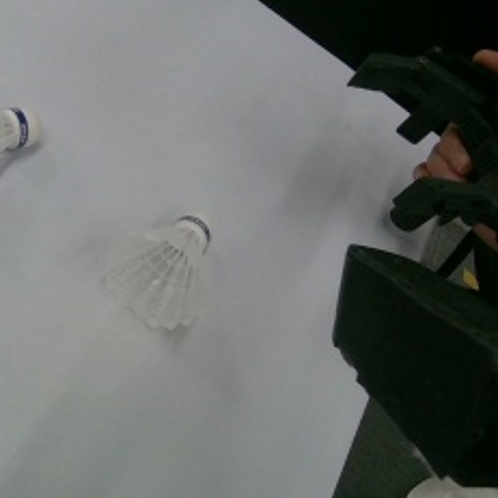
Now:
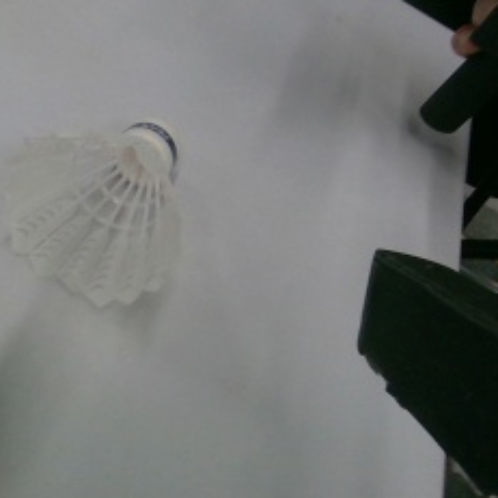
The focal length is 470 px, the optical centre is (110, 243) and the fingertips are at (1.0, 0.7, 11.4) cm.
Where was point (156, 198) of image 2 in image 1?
[194, 264]
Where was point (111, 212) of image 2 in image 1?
[164, 269]
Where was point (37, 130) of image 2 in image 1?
[124, 208]
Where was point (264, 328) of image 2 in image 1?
[251, 354]
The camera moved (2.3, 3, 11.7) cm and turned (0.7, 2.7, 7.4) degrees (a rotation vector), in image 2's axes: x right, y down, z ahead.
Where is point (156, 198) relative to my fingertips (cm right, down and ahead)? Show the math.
In image 1: (194, 264)
Lens distortion: small
Corrected for the turn = (194, 264) rotated by (-0.7, -2.7, -7.4) degrees = (174, 260)
Parallax in y = 260 − 198 = 62 px
Pixels from centre = 260 − 243 = 17 px
Depth = (focal length × move down − pixels from centre × move ahead) ÷ parallax = (470 × 3 − 17 × 11.7) ÷ 62 = (1410 − 198.9) ÷ 62 = 1211.1 ÷ 62 = 19.5 cm
Right of the camera = (x − centre x) × depth ÷ focal length = (156 − 110) × 19.5 ÷ 470 = 1.9 cm
Down from the camera = (y − centre y) × depth ÷ focal length = (198 − 243) × 19.5 ÷ 470 = -1.9 cm
Offset = (right, down, depth) − fingertips = (1.9, -1.9, 19.5) − (1.0, 0.7, 11.4) = (0.9, -2.6, 8.1) cm
Would closing now pinch that exact spot? no
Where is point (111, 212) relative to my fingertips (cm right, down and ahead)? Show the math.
In image 1: (164, 269)
Lens distortion: small
Corrected for the turn = (164, 269) rotated by (-0.7, -2.7, -7.4) degrees = (145, 269)
Parallax in y = 269 − 212 = 57 px
Pixels from centre = 269 − 243 = 26 px
Depth = (focal length × move down − pixels from centre × move ahead) ÷ parallax = (470 × 3 − 26 × 11.7) ÷ 57 = (1410 − 304.2) ÷ 57 = 1105.8 ÷ 57 = 19.4 cm
Right of the camera = (x − centre x) × depth ÷ focal length = (111 − 110) × 19.4 ÷ 470 = 0.0 cm
Down from the camera = (y − centre y) × depth ÷ focal length = (212 − 243) × 19.4 ÷ 470 = -1.3 cm
Offset = (right, down, depth) − fingertips = (0.0, -1.3, 19.4) − (1.0, 0.7, 11.4) = (-1.0, -2.0, 8.0) cm
Would closing now pinch that exact spot? no
